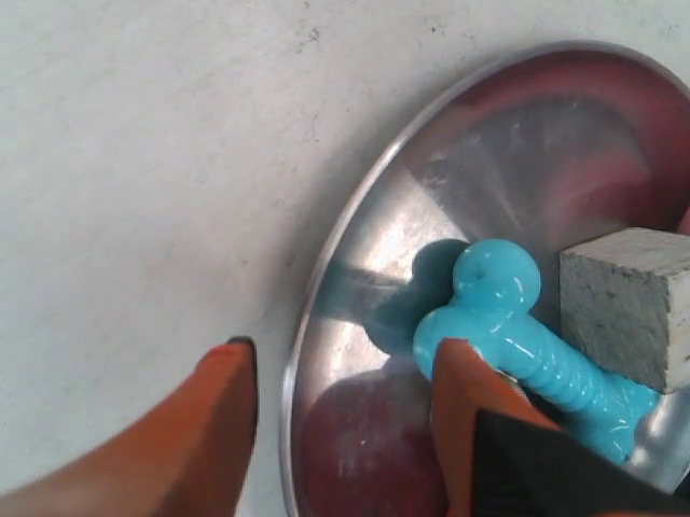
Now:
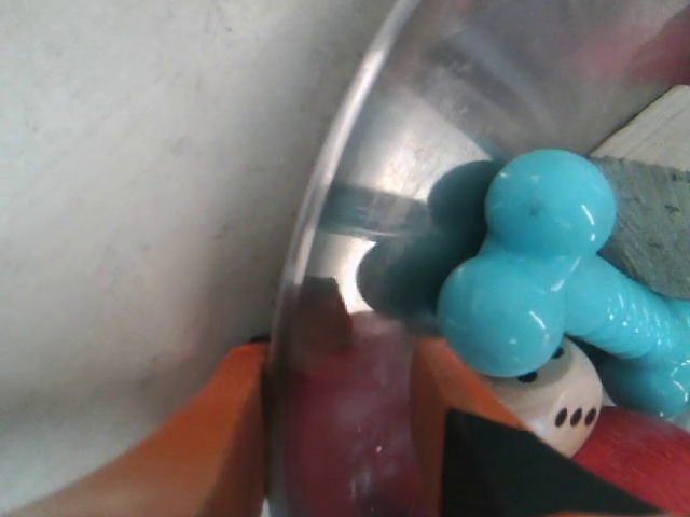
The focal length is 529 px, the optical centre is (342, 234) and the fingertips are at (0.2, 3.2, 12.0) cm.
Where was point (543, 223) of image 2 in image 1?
[486, 284]
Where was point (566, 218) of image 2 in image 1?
[504, 284]
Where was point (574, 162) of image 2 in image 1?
[515, 248]
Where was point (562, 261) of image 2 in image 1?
[498, 312]
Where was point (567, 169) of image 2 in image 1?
[509, 252]
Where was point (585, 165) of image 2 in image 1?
[522, 251]
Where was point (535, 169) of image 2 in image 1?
[488, 249]
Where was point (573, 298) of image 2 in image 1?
[508, 343]
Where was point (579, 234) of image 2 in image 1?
[512, 296]
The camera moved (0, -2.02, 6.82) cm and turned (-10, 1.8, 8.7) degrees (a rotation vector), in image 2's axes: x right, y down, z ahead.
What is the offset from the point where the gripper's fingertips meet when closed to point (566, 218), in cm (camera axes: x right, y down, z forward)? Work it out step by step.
In image 1: (504, 284)
Lens distortion: small
Corrected for the turn = (504, 284) rotated by (10, -1.8, -8.7) degrees = (485, 168)
Disparity in x = 485 - 566 = -81 px
Pixels from centre = 485 - 342 = 143 px
Depth = (focal length · move right - pixels from centre · move ahead) / disparity = (529 · 0 - 143 · 6.82) / (-81) = (0 - 975.26) / (-81) = -975.26 / (-81) = 12.0 cm
Right of the camera = (x - centre x) · depth / focal length = (566 - 342) · 12.0 / 529 = 5.1 cm
Down from the camera = (y - centre y) · depth / focal length = (218 - 234) · 12.0 / 529 = -0.4 cm
Offset = (right, down, depth) - fingertips = (5.1, -0.4, 12.0) - (0.2, 3.2, 12.0) = (4.9, -3.6, 0.0) cm
Would the fingertips close on that exact spot? no
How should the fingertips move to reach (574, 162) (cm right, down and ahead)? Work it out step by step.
In image 1: (515, 248)
Lens distortion: small
Corrected for the turn = (515, 248) rotated by (10, -1.8, -8.7) degrees = (492, 130)
Disparity in x = 492 - 574 = -82 px
Pixels from centre = 492 - 342 = 150 px
Depth = (focal length · move right - pixels from centre · move ahead) / disparity = (529 · 0 - 150 · 6.82) / (-82) = (0 - 1023) / (-82) = -1023 / (-82) = 12.5 cm
Right of the camera = (x - centre x) · depth / focal length = (574 - 342) · 12.5 / 529 = 5.5 cm
Down from the camera = (y - centre y) · depth / focal length = (162 - 234) · 12.5 / 529 = -1.7 cm
Offset = (right, down, depth) - fingertips = (5.5, -1.7, 12.5) - (0.2, 3.2, 12.0) = (5.3, -4.9, 0.5) cm
Would the fingertips close on that exact spot? no
